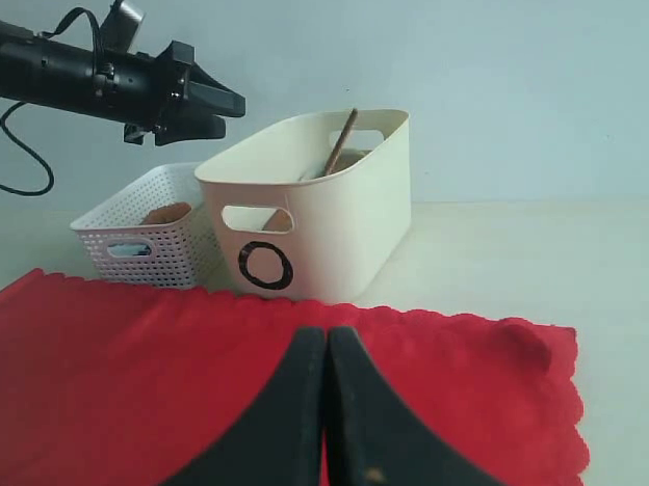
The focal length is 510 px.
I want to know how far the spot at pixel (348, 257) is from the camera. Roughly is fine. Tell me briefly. Estimated at 469 mm.
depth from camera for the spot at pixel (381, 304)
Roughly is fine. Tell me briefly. Around 498 mm.
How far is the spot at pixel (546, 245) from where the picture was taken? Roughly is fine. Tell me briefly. Somewhere near 554 mm.
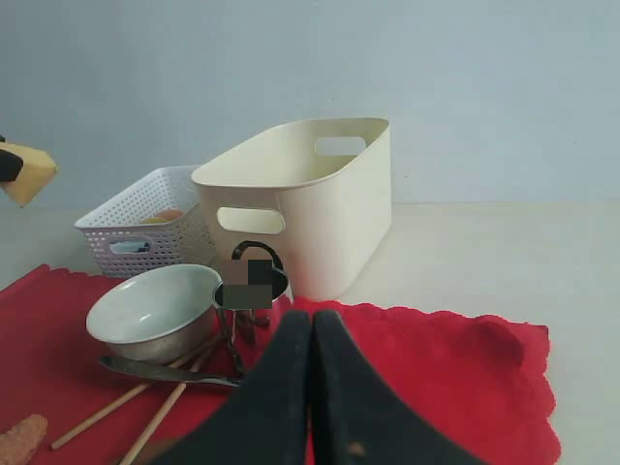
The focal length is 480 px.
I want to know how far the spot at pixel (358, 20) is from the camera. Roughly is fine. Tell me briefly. Estimated at 572 mm.
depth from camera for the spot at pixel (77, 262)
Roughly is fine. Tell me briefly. Around 658 mm.
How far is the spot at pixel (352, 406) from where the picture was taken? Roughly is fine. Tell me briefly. Somewhere near 75 mm.
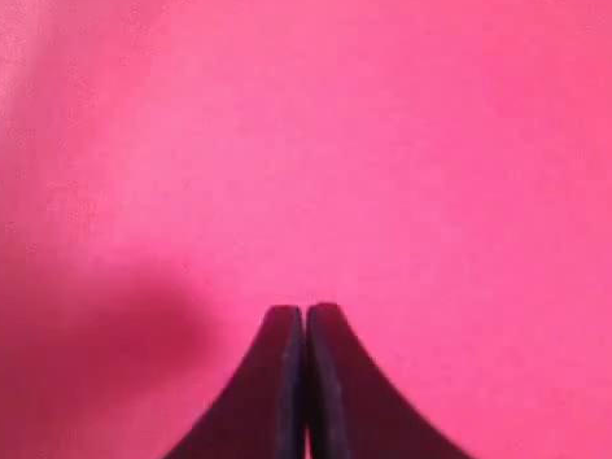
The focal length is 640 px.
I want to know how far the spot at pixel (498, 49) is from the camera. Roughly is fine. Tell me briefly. Estimated at 143 mm.
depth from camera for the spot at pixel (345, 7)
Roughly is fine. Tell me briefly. Around 141 mm.
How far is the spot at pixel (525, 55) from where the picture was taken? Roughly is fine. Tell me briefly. Somewhere near 144 mm.
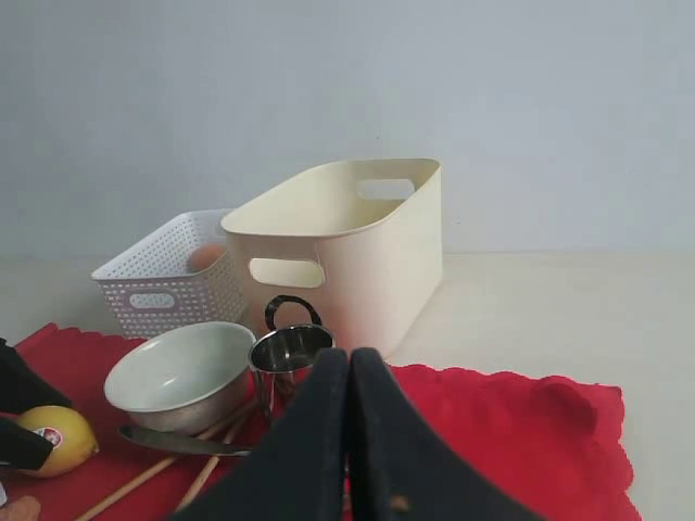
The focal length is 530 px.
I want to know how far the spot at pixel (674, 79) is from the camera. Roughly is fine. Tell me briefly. Estimated at 530 mm.
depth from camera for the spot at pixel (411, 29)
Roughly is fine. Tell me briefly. Around 572 mm.
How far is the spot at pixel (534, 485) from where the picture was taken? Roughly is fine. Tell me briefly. Somewhere near 309 mm.
